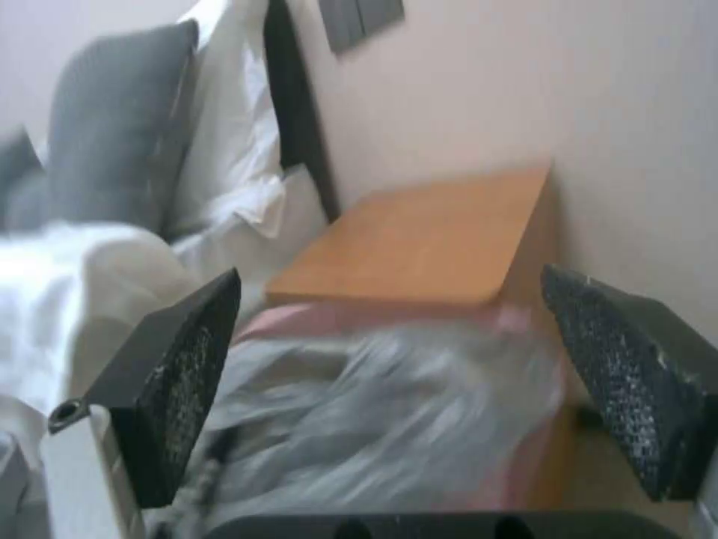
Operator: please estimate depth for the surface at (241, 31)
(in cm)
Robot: Close to 70.6 centimetres.
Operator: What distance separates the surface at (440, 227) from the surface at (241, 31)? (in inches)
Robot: Straight line: 19.1 inches.
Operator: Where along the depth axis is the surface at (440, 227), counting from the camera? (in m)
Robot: Roughly 0.587 metres.
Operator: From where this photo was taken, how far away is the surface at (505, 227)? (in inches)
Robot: The surface at (505, 227) sits about 20.3 inches away.
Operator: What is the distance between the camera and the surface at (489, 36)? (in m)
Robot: 0.588 metres or so.
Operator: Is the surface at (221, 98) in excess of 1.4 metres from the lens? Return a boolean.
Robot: false
